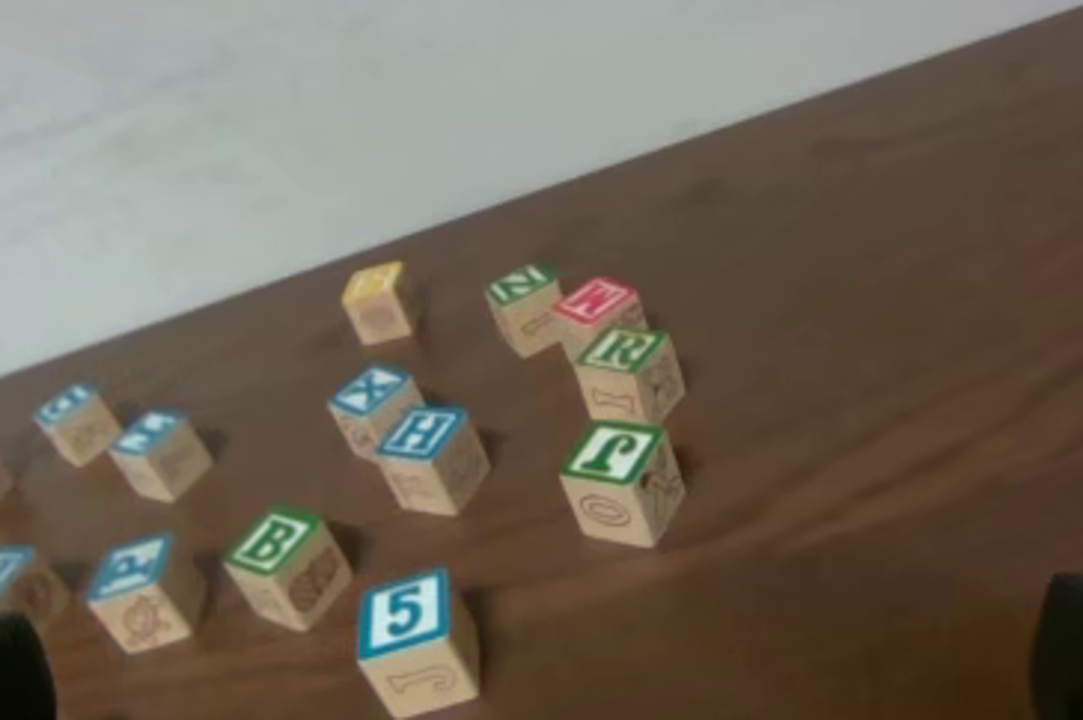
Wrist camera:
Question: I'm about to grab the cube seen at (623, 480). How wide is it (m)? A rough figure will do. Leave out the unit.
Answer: 0.04

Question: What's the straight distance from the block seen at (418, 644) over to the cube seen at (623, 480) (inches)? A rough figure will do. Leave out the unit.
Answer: 3

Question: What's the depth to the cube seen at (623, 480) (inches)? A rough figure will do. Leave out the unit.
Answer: 13

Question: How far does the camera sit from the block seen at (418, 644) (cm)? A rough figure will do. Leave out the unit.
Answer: 29

